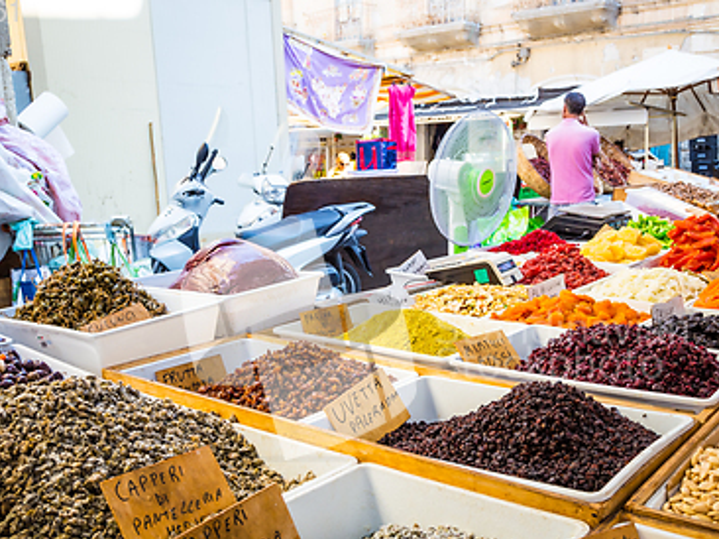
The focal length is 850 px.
How far is the dried fruit pile at pixel 535,437 from where the picture was taken? Reply in plain English. Answer: Approximately 48 inches.
Say which is more distant from the camera: point 378,477 or the white plastic container at pixel 478,396. Reply in plain English. Answer: That would be the white plastic container at pixel 478,396.
What is the direct line distance between the white plastic container at pixel 478,396 and the dried fruit pile at pixel 535,437? Reply in plain English. Answer: Roughly 10 inches in a straight line.
Find out if point 553,522 is farther than 31 inches from the camera Answer: yes
Guess how far point 325,492 is from the lens. Reply in plain English. Answer: Point 325,492 sits about 46 inches away.
